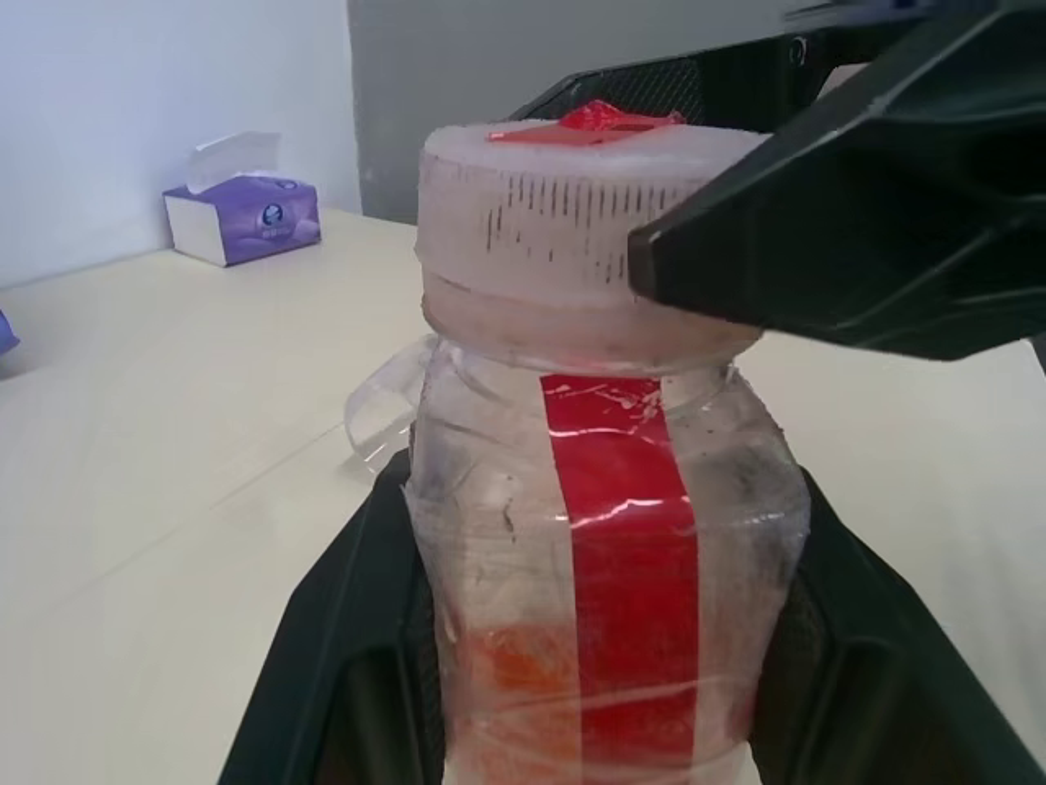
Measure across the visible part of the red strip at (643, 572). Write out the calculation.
Physical size: about 1.1 cm
Endpoints: (576, 579), (696, 567)
Size in pixels = sqrt((696 - 576)^2 + (579 - 567)^2) = 121 px
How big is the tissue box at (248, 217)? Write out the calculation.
Physical size: about 14.2 cm
Endpoints: (173, 233), (317, 204)
Size in pixels = sqrt((317 - 173)^2 + (233 - 204)^2) = 147 px
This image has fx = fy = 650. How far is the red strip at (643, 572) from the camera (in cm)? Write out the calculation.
Distance = focal length * physical size / size in pixels = 650 * 1.1 / 121 = 5.9 cm
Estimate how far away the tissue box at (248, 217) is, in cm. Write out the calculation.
Distance = focal length * physical size / size in pixels = 650 * 14.2 / 147 = 62.8 cm
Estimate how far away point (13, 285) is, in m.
0.551
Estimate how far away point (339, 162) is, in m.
0.824
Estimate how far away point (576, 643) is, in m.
0.061
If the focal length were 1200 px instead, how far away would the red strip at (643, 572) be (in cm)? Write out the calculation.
Distance = focal length * physical size / size in pixels = 1200 * 1.1 / 121 = 10.9 cm
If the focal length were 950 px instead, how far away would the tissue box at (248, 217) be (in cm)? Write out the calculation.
Distance = focal length * physical size / size in pixels = 950 * 14.2 / 147 = 91.8 cm
